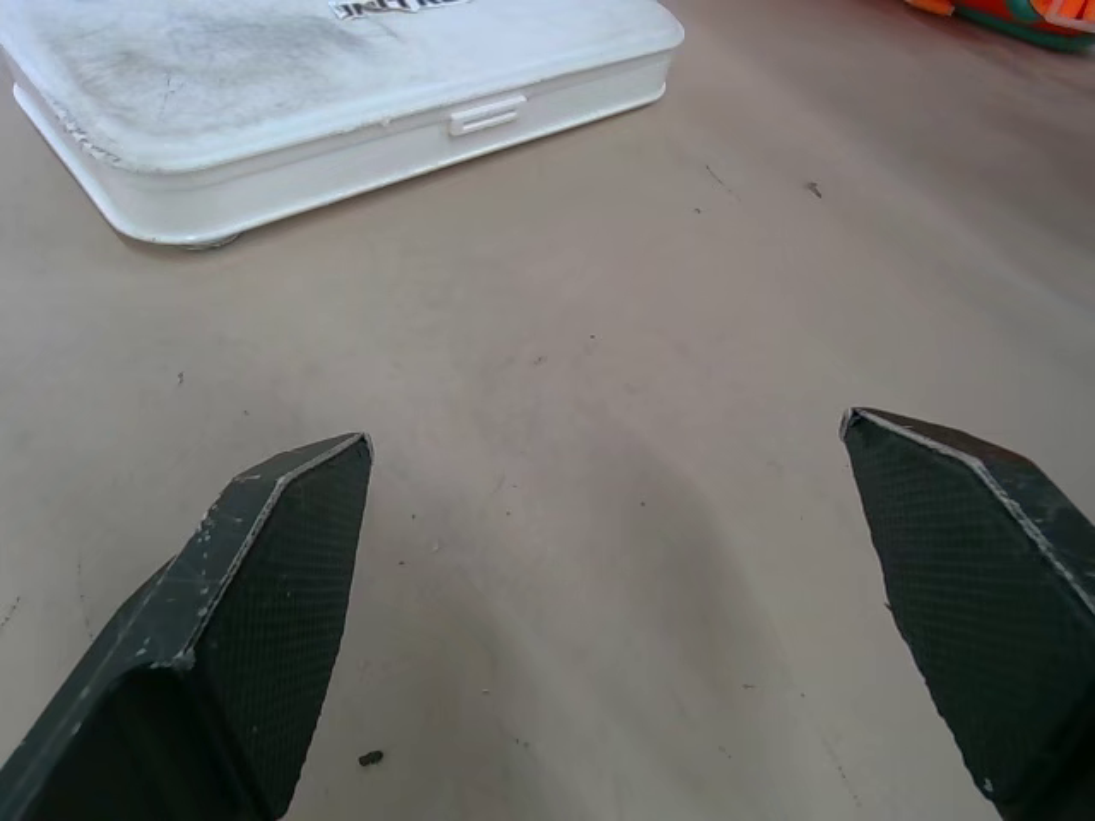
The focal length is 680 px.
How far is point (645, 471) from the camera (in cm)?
14.8
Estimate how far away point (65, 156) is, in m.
0.16
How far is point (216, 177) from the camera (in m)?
0.15
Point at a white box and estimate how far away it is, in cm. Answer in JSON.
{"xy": [327, 96], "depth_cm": 16.1}
